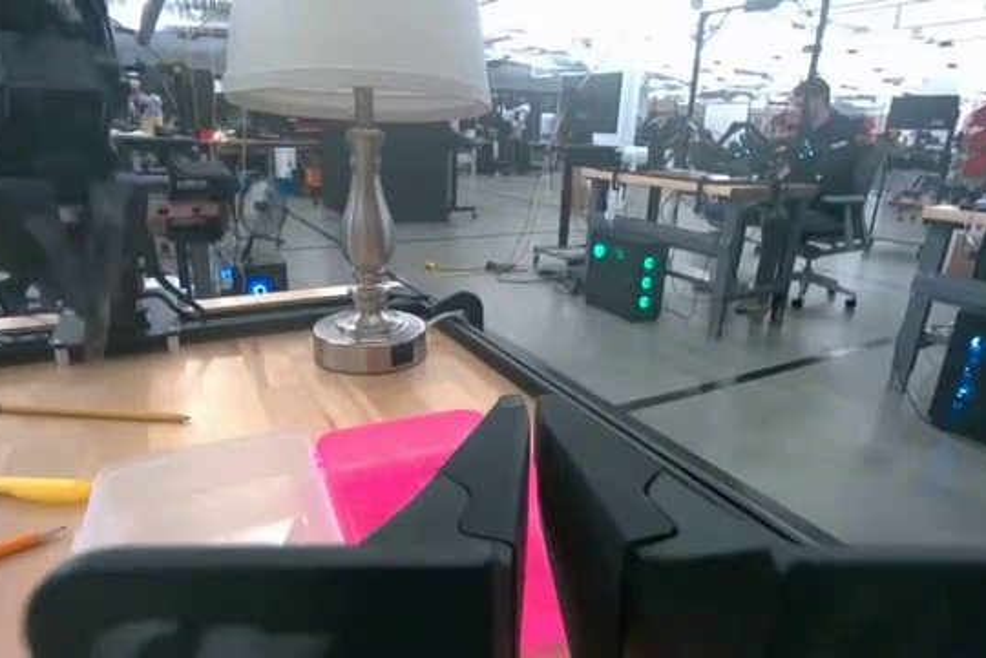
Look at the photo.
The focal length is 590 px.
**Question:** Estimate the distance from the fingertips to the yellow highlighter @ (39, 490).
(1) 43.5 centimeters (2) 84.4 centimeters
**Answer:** 1

